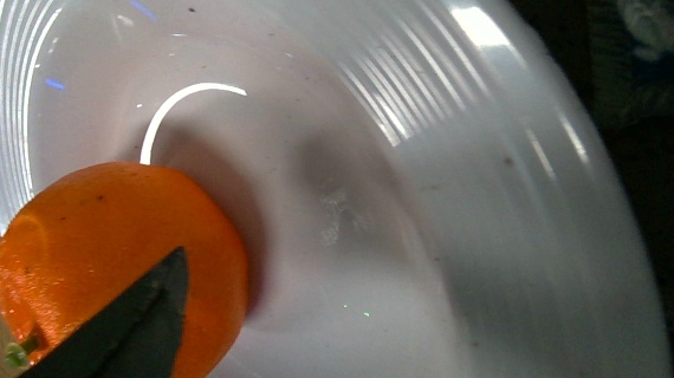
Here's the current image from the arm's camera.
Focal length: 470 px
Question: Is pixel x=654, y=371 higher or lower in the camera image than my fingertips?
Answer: lower

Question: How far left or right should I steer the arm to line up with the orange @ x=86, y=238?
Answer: left 6 cm

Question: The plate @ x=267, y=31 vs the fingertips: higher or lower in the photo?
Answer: higher

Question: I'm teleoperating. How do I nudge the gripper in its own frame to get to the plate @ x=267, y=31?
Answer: left 2 cm, up 4 cm, forward 2 cm

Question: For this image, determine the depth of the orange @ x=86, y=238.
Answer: 12 cm

